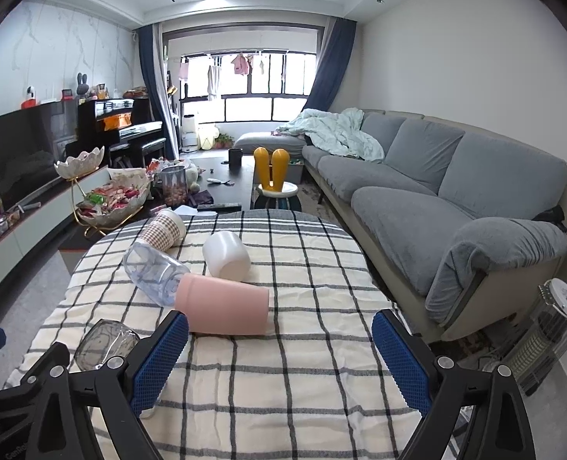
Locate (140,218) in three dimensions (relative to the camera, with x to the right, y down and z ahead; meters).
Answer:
(-0.505, -0.049, 0.736)

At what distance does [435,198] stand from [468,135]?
504 mm

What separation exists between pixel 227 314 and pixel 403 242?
2.217 feet

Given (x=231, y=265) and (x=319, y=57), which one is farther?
(x=319, y=57)

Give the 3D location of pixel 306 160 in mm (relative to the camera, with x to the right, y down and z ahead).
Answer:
(234, -695, 2309)

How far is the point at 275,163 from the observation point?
4.429 feet

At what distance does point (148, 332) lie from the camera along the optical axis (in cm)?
26.1

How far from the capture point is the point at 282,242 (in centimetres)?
47.7

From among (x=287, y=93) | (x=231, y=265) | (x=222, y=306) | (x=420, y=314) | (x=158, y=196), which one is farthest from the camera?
(x=287, y=93)

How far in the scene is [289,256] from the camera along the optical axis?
1.429ft

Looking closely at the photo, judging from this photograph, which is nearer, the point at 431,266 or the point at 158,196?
the point at 431,266

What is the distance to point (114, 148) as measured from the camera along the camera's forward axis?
6.236 ft

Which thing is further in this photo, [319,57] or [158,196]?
[319,57]

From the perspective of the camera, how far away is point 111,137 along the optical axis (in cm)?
180.5

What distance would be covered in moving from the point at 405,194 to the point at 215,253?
1026 millimetres

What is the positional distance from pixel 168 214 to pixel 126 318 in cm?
21.6

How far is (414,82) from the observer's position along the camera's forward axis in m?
1.74

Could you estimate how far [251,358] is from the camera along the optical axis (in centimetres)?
24.6

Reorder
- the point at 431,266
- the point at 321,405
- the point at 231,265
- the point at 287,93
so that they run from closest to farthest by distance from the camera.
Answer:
the point at 321,405
the point at 231,265
the point at 431,266
the point at 287,93

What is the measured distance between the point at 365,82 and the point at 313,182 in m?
1.80

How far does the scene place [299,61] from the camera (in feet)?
12.48

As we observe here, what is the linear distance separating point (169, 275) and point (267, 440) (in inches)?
9.07

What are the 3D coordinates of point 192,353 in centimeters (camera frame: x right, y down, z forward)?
(-10.9, 14.5, 24.2)
